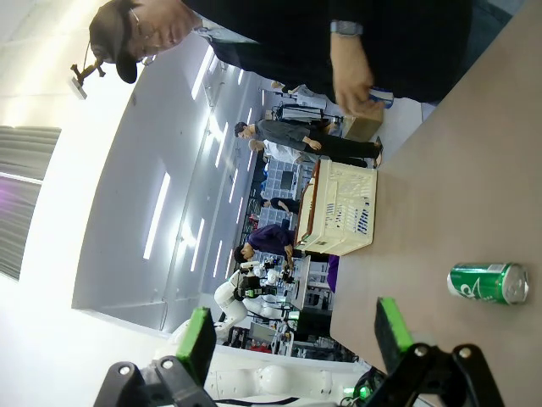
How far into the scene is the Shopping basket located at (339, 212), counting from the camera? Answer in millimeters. about 898 millimeters
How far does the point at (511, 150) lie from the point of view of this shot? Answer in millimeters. about 320 millimeters
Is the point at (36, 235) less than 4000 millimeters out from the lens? yes
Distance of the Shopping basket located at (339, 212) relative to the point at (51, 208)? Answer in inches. about 84.8 inches
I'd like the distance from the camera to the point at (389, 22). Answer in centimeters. about 49.7 centimeters
